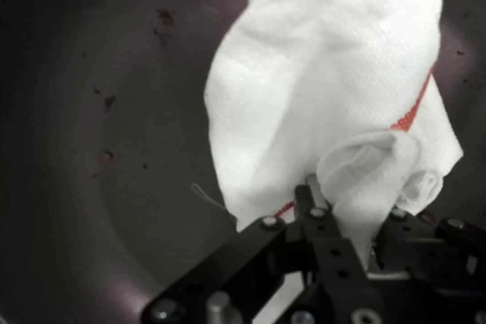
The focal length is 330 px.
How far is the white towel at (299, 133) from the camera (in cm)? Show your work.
True size ≈ 11.7 cm
Endpoints: (209, 133), (454, 133)
Size in pixels = 454 − 209 = 245 px
Distance from the camera = focal length × true size ÷ size in pixels = 330 × 11.7 ÷ 245 = 15.8 cm
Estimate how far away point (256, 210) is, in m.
0.169
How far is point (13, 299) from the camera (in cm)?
17.0
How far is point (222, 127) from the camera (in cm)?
15.8
